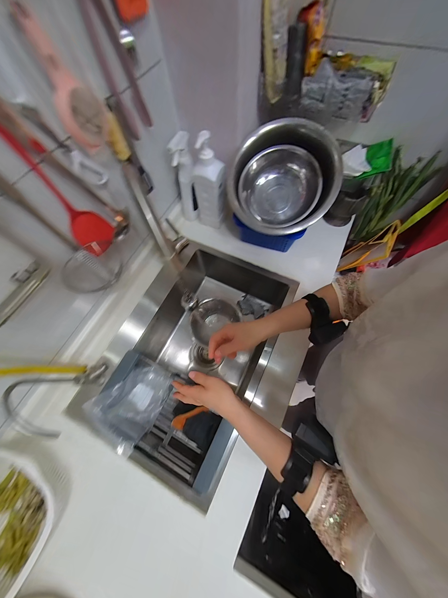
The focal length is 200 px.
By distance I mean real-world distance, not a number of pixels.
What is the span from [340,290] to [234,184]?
41.4 cm

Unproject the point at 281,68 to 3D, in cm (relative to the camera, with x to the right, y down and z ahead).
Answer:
(13.2, -52.6, 44.7)

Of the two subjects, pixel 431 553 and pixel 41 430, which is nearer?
pixel 431 553

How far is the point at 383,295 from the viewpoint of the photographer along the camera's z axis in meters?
0.289

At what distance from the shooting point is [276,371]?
1.817 ft

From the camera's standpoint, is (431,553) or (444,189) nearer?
(431,553)

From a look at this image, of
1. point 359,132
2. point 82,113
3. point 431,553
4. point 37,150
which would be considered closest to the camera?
point 431,553

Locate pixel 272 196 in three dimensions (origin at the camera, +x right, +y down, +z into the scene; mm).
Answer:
(155, -327, 624)

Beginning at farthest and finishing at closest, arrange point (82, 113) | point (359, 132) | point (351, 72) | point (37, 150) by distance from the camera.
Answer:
point (359, 132), point (351, 72), point (82, 113), point (37, 150)

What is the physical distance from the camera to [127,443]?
0.497 metres

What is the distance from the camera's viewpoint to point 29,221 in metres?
0.339

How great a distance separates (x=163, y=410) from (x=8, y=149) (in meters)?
0.657

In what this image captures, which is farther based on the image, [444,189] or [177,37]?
[444,189]

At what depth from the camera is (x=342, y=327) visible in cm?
39.4

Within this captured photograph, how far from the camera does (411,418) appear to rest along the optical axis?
20.2 centimetres

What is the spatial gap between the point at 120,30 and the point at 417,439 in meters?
0.739

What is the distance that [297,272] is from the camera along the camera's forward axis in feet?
3.679

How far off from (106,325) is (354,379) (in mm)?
663

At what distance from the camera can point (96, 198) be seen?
40.3 centimetres

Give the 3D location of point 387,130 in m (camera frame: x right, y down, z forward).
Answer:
(0.423, -0.435, 0.507)

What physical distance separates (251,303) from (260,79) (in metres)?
0.641

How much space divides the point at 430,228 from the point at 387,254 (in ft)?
0.394

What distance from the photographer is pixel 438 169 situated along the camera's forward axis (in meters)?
0.553
